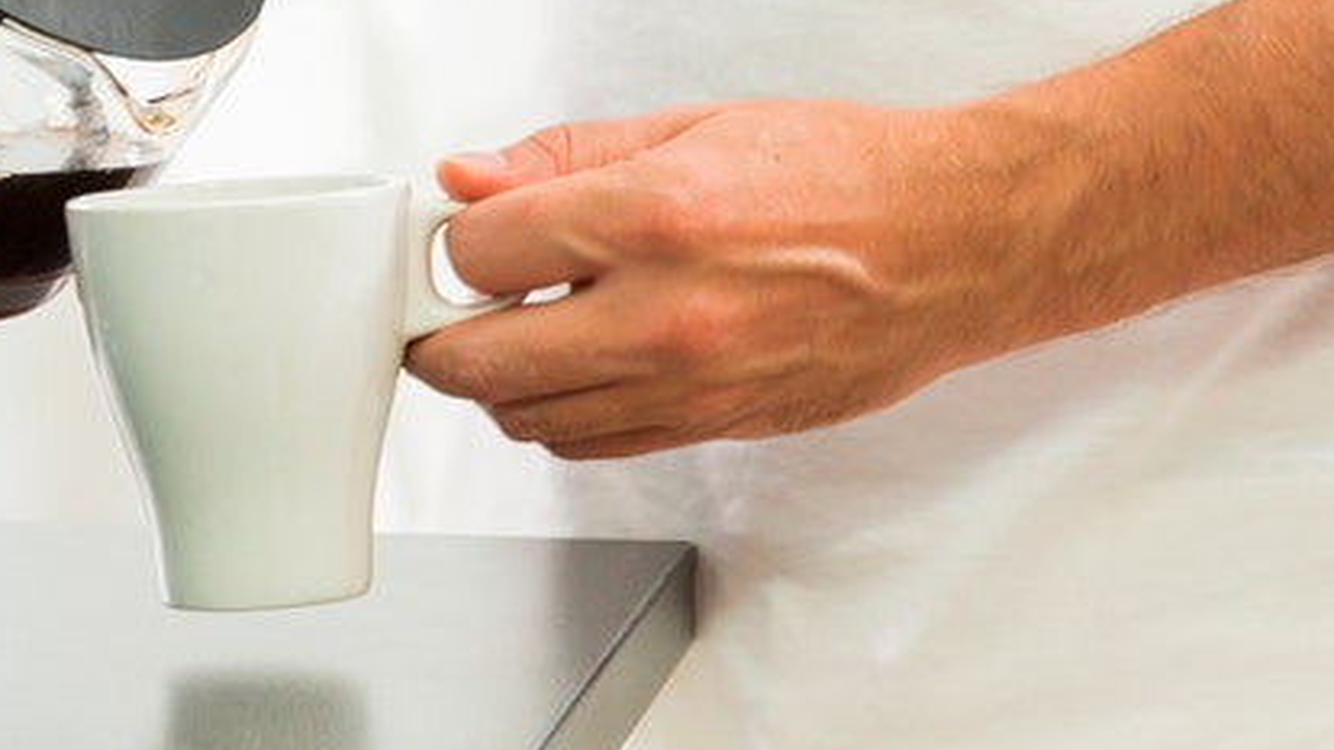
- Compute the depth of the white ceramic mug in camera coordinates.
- 1.32 metres
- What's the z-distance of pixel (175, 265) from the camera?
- 1.31 metres
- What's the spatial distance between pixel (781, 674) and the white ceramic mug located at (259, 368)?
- 0.31 metres
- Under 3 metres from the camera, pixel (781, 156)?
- yes
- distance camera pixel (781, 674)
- 1.58 metres
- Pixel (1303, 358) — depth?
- 1.53 metres
